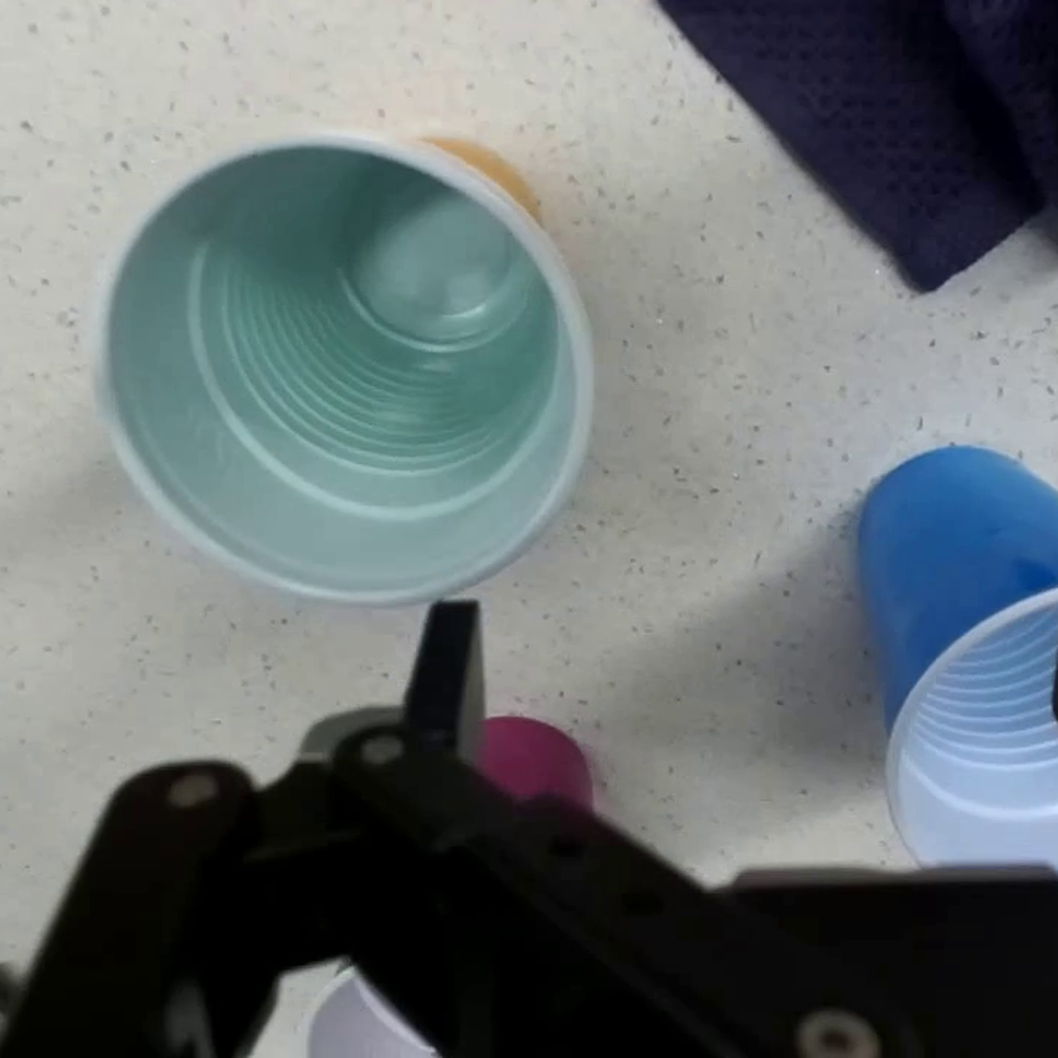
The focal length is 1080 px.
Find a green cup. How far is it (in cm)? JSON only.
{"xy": [347, 343], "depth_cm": 28.4}
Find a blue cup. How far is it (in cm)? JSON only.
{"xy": [980, 545], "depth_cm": 25.3}
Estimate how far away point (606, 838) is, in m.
0.094
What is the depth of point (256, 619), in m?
0.365
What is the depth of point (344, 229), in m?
0.291
